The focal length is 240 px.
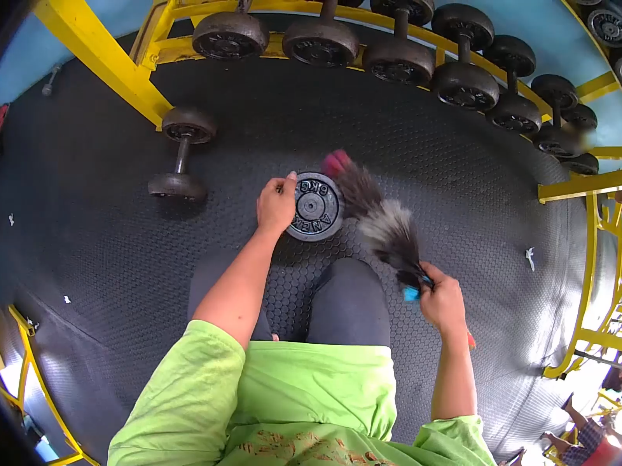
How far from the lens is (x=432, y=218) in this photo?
2.211ft

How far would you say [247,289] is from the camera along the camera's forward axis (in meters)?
0.320

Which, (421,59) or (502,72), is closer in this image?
(421,59)

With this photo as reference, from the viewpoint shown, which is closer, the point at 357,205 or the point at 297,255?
the point at 357,205

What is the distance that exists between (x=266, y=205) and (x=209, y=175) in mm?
326

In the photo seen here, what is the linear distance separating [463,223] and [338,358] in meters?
0.613

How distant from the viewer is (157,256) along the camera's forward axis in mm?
615

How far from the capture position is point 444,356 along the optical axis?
0.988 feet

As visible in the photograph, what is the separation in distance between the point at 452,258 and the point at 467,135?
18.23 inches

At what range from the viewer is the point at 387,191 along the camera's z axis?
26.22 inches

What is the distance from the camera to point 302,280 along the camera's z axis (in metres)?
0.640

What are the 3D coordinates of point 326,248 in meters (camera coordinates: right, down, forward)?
(0.043, 0.042, 0.646)

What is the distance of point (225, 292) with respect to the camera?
0.299 meters

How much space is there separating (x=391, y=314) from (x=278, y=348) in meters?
0.429

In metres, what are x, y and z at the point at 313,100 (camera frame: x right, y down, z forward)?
(0.001, -0.392, 0.634)

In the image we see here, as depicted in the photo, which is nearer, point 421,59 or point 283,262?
point 421,59

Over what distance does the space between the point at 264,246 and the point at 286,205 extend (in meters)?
0.088

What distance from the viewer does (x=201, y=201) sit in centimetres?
61.9

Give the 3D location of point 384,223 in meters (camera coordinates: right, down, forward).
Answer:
(0.123, -0.016, 0.389)

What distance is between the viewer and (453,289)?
0.321 meters

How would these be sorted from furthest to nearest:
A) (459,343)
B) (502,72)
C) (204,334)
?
(502,72)
(459,343)
(204,334)

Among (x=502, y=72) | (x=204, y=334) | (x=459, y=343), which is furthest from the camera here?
(x=502, y=72)

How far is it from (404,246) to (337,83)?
0.548 meters
